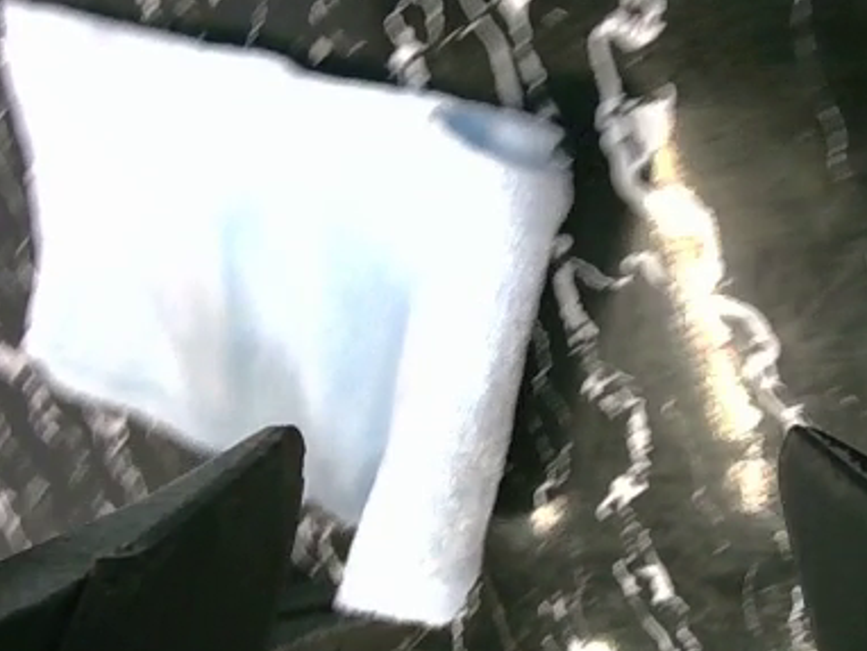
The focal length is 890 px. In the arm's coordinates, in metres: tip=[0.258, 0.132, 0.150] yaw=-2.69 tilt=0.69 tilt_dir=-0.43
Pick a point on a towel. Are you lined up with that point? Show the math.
Towel: pixel (280, 243)
Spot straight below the gripper: (762, 251)
Offset right in the image ≈ -0.175 m
Offset up in the image ≈ -0.013 m
Image right, in the arm's axes = (cos(yaw), sin(yaw)) = (cos(-2.69), sin(-2.69)) = (-0.900, -0.436)
Image up, in the arm's axes = (-sin(yaw), cos(yaw)) = (0.436, -0.900)
Move = offset right × image right + offset up × image up = -0.175 × (-0.900, -0.436) + (-0.013) × (0.436, -0.900) = (0.152, 0.088) m
Goal = tip + move = (0.258, 0.132) + (0.152, 0.088) = (0.410, 0.220) m
Length of the move = √(0.152² + 0.088²) = 0.176 m
Lined up (within 0.02 m)? 0.176 ≥ 0.02, so no
